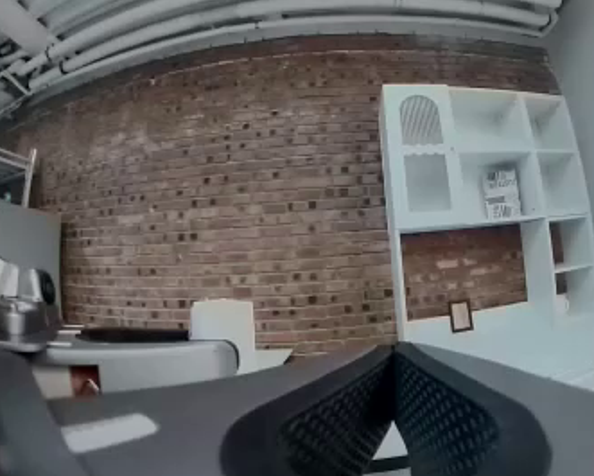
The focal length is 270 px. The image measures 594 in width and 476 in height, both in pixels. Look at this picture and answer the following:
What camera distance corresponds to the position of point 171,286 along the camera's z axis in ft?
4.974

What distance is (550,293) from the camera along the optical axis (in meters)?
0.818

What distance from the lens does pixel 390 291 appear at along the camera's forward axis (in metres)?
1.252

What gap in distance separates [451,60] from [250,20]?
1.251 metres

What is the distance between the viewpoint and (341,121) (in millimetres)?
1360

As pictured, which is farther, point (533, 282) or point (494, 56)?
point (494, 56)

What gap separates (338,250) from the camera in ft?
4.341

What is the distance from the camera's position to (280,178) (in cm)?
141.0

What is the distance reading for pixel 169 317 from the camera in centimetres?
151.1

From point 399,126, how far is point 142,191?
146.6 cm

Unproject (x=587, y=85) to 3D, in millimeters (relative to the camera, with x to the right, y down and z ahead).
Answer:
(1538, -856, 765)

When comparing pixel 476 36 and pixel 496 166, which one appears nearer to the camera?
pixel 496 166

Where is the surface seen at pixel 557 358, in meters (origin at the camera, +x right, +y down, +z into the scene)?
(0.778, 0.427, 0.564)

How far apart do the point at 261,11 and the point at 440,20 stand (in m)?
1.032

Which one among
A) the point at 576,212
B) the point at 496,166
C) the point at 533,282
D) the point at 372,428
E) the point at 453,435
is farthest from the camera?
the point at 496,166

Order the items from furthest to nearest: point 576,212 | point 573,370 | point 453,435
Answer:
1. point 576,212
2. point 573,370
3. point 453,435

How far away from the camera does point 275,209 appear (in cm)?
140.5

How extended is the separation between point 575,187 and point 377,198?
101.9 centimetres

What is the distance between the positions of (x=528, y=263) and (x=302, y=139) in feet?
4.374

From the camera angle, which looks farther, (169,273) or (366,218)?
(169,273)

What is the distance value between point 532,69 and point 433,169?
1245mm

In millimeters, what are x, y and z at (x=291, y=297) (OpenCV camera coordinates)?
(-32, 289, 1362)

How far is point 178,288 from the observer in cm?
150.6
